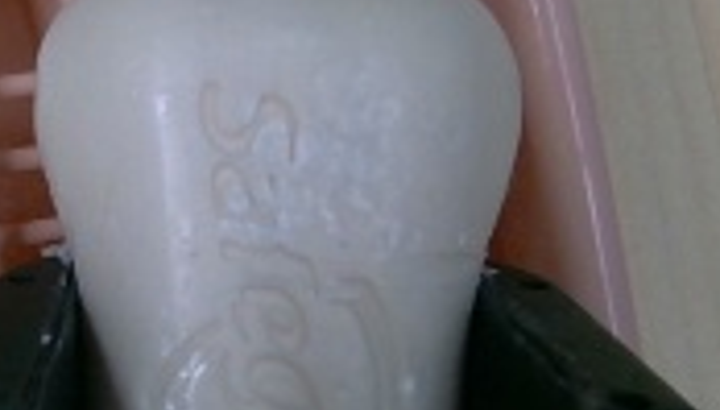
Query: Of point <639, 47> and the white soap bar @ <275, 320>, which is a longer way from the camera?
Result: Point <639, 47>.
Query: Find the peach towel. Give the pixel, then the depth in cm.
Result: Not in the image.
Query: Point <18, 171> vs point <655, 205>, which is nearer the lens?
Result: Point <18, 171>.
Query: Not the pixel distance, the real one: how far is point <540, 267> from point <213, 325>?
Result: 5.8 cm.
